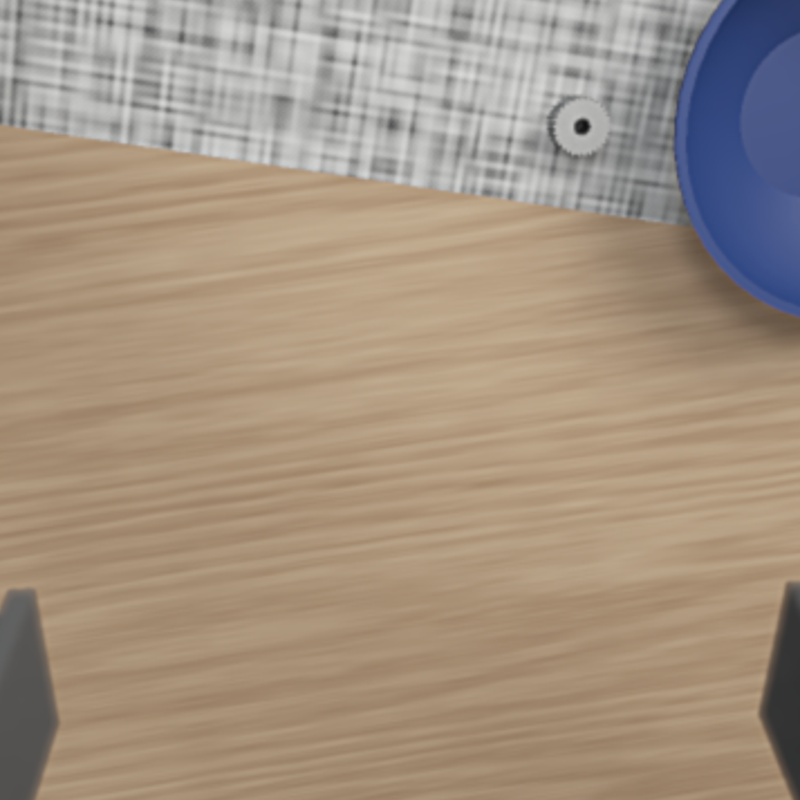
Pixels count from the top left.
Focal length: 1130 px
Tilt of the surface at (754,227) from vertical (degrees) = 49
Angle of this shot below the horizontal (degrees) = 69
